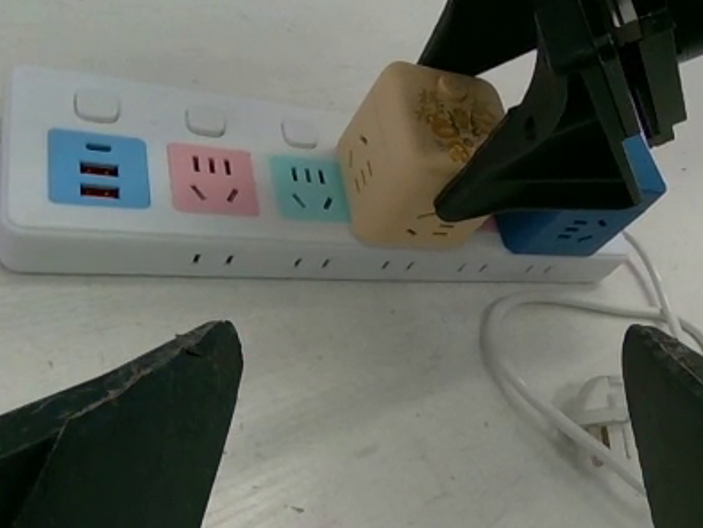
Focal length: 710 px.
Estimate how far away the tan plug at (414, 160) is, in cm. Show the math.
True span ≈ 7.5 cm
Opposite edges: (400, 246), (431, 69)
Apparent span = √((431 - 400)² + (246 - 69)²) = 180 px
Distance from the camera = focal length × true span / apparent span = 710 × 7.5 / 180 = 29.6 cm
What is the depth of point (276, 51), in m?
0.390
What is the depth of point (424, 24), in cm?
47.4
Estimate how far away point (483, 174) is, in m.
0.256
